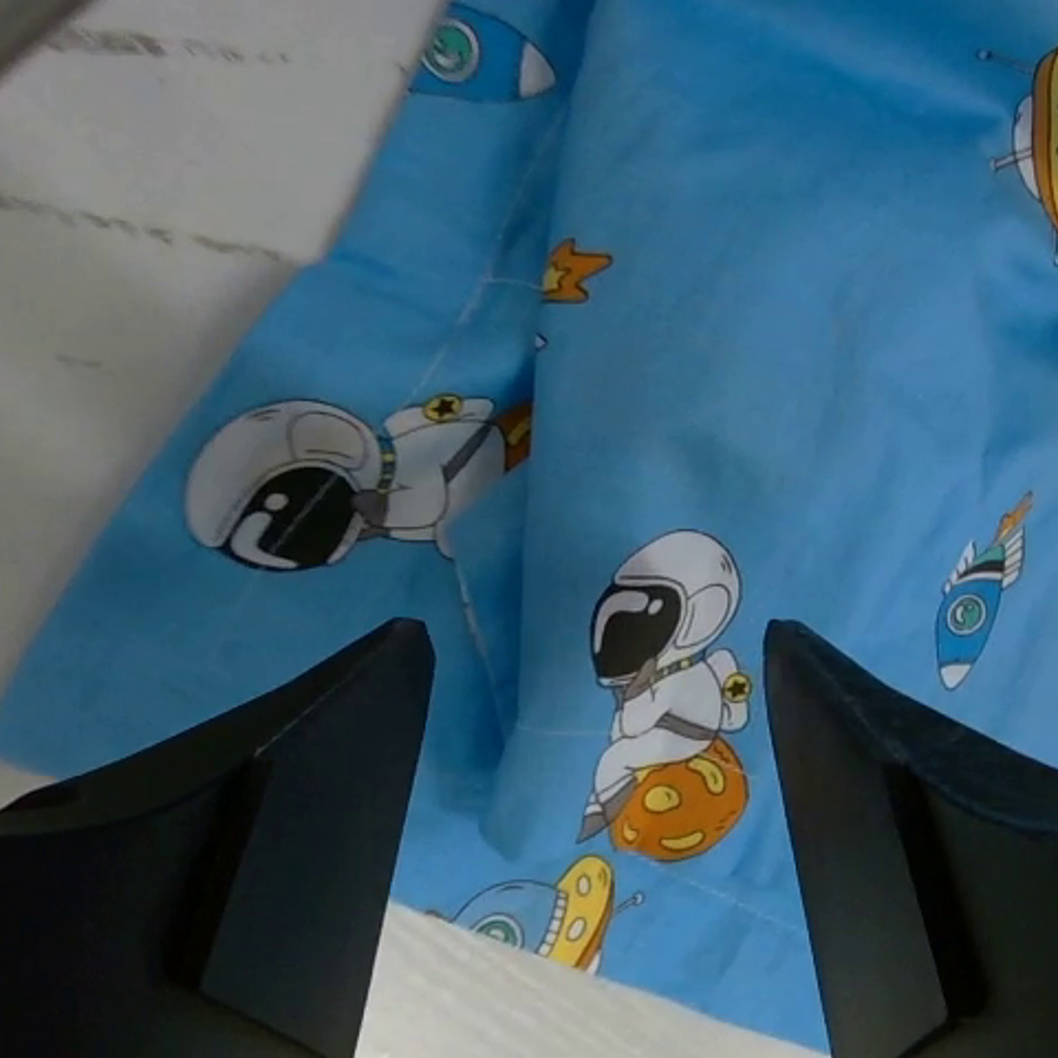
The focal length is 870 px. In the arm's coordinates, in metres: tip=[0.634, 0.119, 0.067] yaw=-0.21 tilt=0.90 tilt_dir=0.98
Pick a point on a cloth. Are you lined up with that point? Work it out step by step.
Cloth: at (686, 342)
Going straight down, the gripper lands at: (566, 625)
Error right in the picture ≈ 0.022 m
Error up in the picture ≈ 0.052 m
Picture right, in the arm's axes = (cos(yaw), sin(yaw)) = (cos(-0.21), sin(-0.21)) = (0.978, -0.208)
Picture up, in the arm's axes = (-sin(yaw), cos(yaw)) = (0.208, 0.978)
Move = error right * picture right + error up * picture up = 0.022 * (0.978, -0.208) + 0.052 * (0.208, 0.978) = (0.032, 0.046) m
Goal = tip + move = (0.634, 0.119) + (0.032, 0.046) = (0.666, 0.165) m
Length of the move = sqrt(0.032^2 + 0.046^2) = 0.056 m
Lined up (within 0.02 m)? 0.056 >= 0.02, so no
